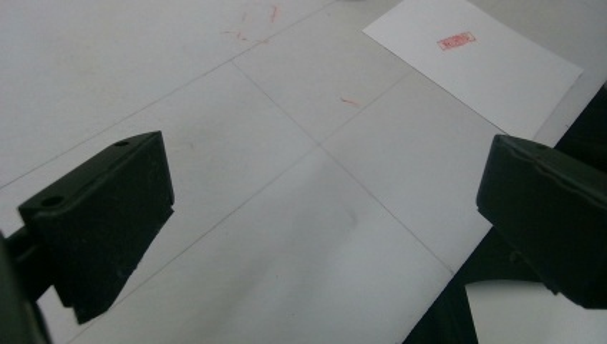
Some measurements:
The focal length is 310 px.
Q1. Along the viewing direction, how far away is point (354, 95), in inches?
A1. 8.6in

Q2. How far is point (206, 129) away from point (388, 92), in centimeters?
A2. 12.9cm

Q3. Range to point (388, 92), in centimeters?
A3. 22.3cm

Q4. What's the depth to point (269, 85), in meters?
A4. 0.216m

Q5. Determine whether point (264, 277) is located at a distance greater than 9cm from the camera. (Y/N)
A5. Y

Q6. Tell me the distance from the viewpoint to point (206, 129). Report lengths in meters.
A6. 0.196m

